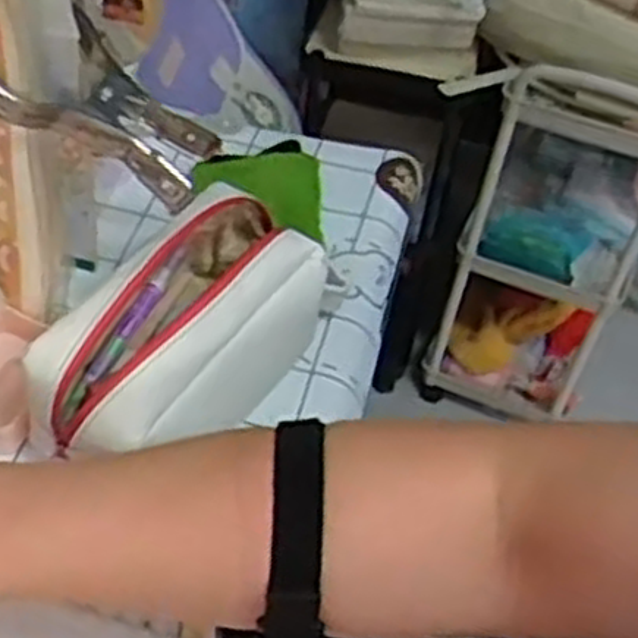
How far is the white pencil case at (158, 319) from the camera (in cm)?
60.3
